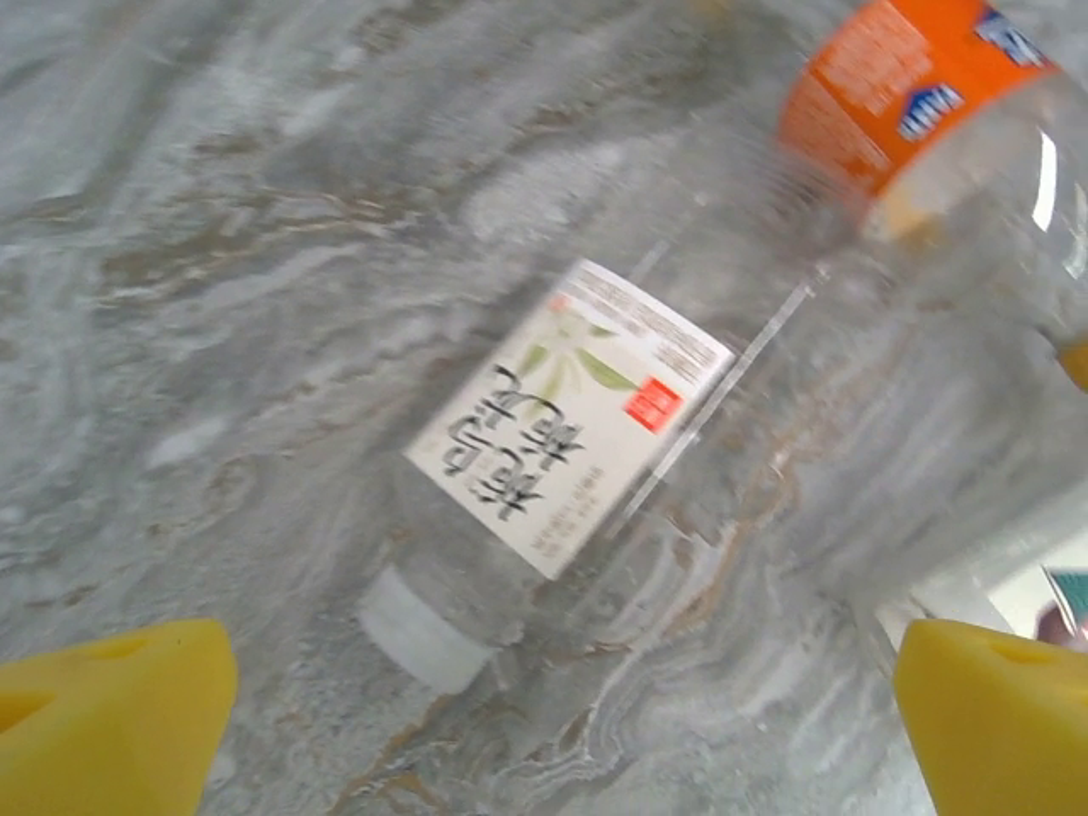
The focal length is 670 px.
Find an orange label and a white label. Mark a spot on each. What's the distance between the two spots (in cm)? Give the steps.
Orange label: at (912, 67), depth: about 19.2 cm
White label: at (572, 408), depth: about 18.6 cm
Difference in the image plane: about 14.1 cm
Depth difference = 19.2 - 18.6 = 0.6 cm
Total distance = sqrt(difference in the image plane^2 + depth difference^2) = sqrt(14.1^2 + 0.6^2) = 14.1 cm
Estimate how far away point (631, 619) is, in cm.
21.4
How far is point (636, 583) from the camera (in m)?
0.22
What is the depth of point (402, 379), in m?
0.25
